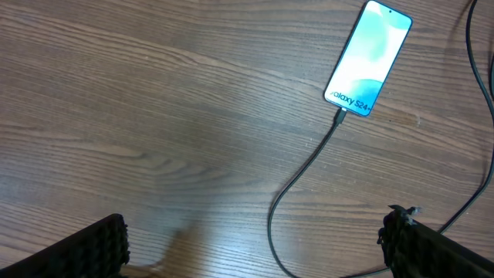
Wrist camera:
[request] What's the z-distance of the phone from the camera in metres?
[reply] Approx. 0.364 metres
[request] Which direction and how far sideways to align the fingertips with the phone in metres?
[reply] 0.183 metres to the right
[request] Up or down in the image to point at the phone?
[reply] Up
